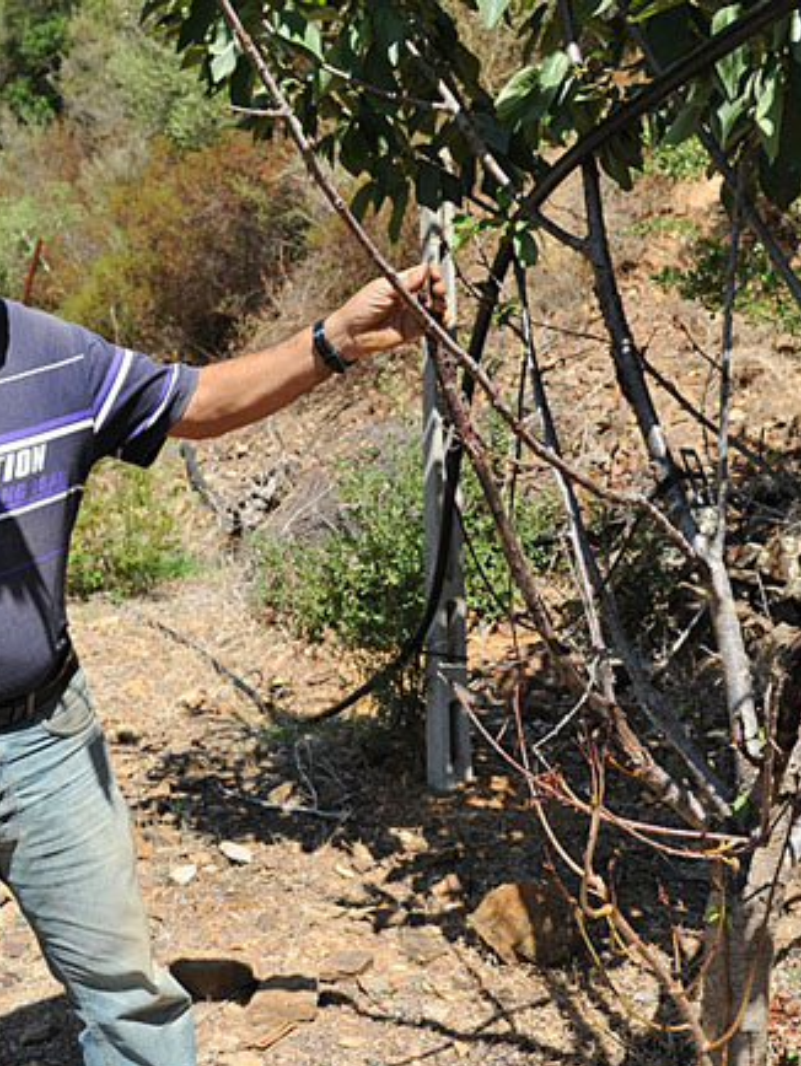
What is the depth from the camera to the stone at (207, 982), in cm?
314.3
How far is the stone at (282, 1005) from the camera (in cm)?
307.8
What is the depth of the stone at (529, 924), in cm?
323.6
